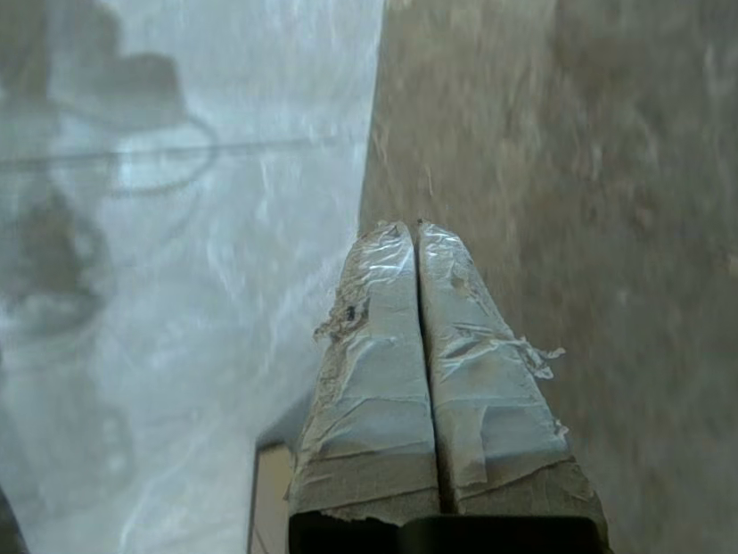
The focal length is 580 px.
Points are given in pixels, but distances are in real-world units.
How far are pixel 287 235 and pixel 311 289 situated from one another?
0.082 metres

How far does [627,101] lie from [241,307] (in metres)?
0.422

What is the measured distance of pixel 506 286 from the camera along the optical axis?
45.1 centimetres

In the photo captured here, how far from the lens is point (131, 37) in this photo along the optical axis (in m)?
0.436

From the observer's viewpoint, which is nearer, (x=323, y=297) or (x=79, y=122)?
(x=79, y=122)

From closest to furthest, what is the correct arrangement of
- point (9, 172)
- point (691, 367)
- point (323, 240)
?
point (691, 367) → point (9, 172) → point (323, 240)

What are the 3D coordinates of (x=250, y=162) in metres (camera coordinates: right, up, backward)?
(-0.111, 0.107, -0.540)

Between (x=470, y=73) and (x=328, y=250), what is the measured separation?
0.876 feet

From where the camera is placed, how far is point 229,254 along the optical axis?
0.575 metres

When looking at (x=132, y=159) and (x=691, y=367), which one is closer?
(x=691, y=367)

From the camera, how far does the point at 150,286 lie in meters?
0.541

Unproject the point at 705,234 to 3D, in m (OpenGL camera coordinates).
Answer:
(0.180, 0.023, -0.307)

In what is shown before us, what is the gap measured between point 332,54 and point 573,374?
0.349m

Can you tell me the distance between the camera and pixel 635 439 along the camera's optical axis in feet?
1.229

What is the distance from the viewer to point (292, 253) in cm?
61.7

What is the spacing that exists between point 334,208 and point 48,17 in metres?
0.310

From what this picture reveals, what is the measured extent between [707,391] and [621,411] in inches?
2.54

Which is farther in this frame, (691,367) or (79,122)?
(79,122)

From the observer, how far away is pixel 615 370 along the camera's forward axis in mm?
377

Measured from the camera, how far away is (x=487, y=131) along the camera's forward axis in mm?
439

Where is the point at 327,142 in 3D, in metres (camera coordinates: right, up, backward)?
(-0.042, 0.134, -0.574)

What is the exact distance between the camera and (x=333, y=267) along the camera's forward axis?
66.6 centimetres

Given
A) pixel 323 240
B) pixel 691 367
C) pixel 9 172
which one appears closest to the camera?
pixel 691 367
